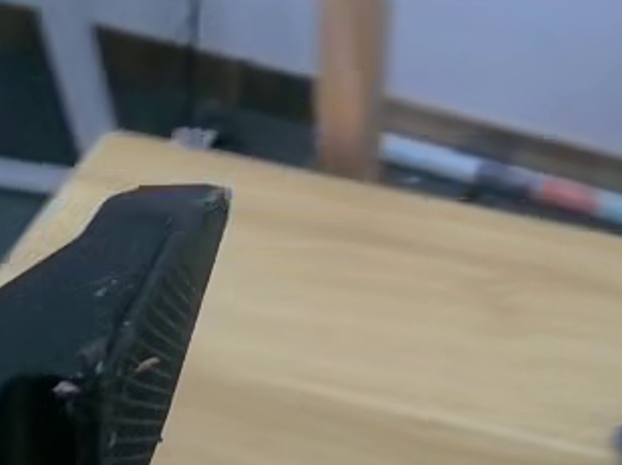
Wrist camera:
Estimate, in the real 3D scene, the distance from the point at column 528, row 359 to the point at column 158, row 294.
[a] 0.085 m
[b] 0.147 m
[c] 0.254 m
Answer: c
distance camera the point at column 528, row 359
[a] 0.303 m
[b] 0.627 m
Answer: a
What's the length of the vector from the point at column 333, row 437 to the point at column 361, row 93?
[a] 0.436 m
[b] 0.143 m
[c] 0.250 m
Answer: b
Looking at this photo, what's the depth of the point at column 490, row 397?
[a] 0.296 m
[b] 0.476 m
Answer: a
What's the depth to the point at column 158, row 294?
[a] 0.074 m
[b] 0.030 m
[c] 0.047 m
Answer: a
